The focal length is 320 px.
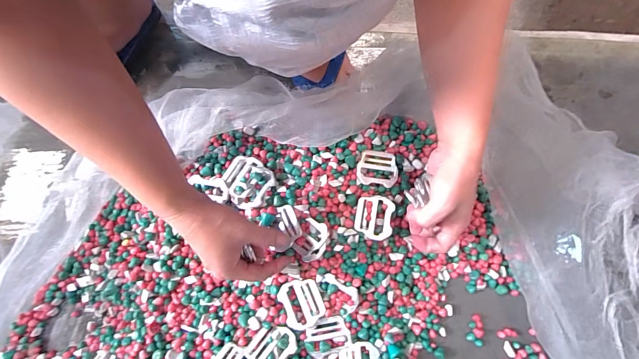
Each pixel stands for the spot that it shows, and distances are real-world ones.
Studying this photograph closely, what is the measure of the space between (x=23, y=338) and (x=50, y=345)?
0.03 meters

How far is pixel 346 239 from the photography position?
1.366 ft

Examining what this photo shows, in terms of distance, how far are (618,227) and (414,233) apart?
0.813ft

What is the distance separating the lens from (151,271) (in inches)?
16.65

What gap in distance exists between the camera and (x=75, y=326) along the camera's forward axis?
42.1cm

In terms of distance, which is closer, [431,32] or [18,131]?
[431,32]

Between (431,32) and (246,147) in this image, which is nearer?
(431,32)

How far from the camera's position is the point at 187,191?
296mm

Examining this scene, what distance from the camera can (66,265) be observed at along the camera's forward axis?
0.43 meters

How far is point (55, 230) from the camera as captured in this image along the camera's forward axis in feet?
1.39

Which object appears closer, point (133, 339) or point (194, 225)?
point (194, 225)

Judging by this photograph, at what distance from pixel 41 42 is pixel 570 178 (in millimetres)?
562

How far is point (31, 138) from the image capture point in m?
0.48

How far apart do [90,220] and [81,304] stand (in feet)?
0.36

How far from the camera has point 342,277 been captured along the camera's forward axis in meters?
0.41

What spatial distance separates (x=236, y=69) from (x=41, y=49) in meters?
0.31

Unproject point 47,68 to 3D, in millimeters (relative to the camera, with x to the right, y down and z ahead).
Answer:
(-188, -77, 220)

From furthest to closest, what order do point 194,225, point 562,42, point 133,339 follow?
point 562,42 > point 133,339 > point 194,225

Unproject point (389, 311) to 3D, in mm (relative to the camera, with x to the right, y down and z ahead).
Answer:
(90, 170, 411)

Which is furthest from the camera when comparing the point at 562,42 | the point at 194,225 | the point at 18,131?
the point at 562,42

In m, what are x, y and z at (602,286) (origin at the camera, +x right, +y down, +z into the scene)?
(0.316, 0.119, 0.357)

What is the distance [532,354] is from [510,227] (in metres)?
0.16

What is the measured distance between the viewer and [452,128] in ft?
1.07
